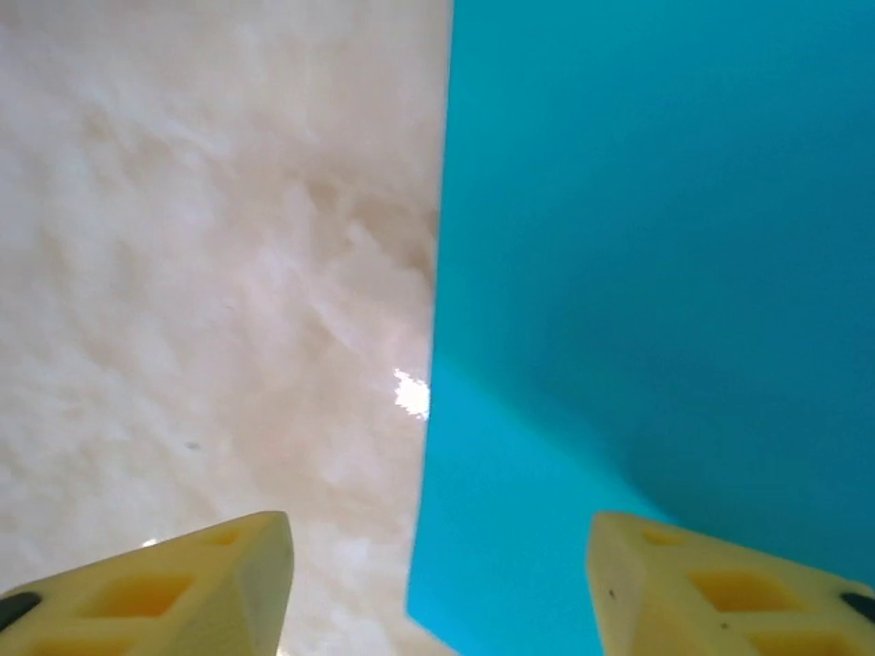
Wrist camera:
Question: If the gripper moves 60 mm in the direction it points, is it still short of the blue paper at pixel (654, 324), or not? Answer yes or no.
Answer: No.

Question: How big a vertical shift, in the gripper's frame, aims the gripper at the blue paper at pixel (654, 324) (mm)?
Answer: up by 27

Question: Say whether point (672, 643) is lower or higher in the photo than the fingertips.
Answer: Lower.

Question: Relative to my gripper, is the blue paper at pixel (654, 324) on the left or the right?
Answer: right

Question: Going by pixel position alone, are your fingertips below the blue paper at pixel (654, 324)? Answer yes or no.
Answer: Yes.

